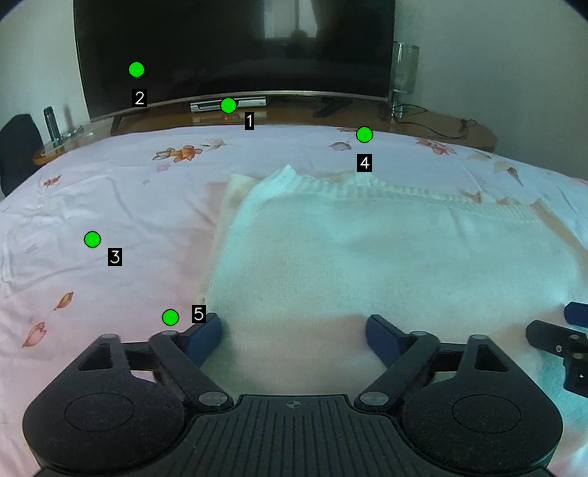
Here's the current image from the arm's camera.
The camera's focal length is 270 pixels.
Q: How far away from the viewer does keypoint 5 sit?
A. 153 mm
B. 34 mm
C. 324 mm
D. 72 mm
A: A
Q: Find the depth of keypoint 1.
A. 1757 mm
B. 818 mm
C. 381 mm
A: B
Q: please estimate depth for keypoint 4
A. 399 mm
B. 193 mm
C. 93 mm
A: A
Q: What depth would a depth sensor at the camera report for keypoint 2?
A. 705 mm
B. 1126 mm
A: A
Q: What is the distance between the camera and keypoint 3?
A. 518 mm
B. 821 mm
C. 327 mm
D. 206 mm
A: D
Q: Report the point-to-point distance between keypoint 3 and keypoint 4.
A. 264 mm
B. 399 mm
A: B
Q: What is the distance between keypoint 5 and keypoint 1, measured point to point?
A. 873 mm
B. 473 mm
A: A
